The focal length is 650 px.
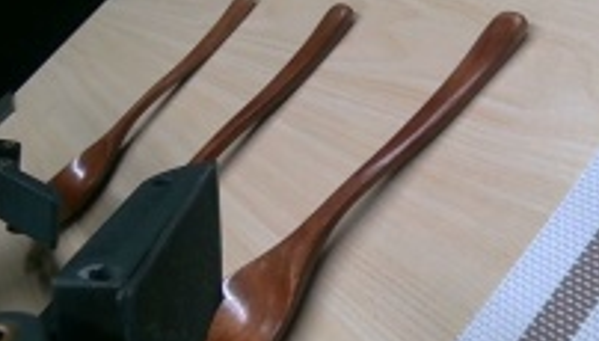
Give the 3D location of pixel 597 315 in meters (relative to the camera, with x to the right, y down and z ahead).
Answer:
(0.072, 0.035, 0.151)

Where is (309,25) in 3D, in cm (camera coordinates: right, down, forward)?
(0.6, -7.4, 32.6)

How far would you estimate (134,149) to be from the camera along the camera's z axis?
1.176 feet

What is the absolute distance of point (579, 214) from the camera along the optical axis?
0.17 metres

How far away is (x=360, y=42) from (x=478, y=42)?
7.2 centimetres

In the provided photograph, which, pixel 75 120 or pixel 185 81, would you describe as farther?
pixel 75 120

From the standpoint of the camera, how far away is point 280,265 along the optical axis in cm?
21.4

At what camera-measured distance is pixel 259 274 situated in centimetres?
21.8

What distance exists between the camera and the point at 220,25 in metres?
0.38

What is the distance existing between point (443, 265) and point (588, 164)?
5.1cm

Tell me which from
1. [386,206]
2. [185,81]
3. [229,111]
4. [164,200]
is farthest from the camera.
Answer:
[185,81]

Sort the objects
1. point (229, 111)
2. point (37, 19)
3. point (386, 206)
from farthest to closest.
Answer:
point (37, 19)
point (229, 111)
point (386, 206)

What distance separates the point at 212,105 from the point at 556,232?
0.21 m

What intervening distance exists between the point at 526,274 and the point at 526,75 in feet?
0.25

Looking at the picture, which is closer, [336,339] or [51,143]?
[336,339]

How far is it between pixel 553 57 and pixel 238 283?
0.13m

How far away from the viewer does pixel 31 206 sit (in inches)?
11.15

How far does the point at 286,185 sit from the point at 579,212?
12.0 cm

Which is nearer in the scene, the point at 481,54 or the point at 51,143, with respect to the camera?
the point at 481,54

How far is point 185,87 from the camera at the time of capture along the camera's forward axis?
36.7cm

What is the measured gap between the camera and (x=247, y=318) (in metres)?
0.21

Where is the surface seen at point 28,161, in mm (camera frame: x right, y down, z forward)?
(-178, -6, 441)

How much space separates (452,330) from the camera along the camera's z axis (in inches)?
6.81
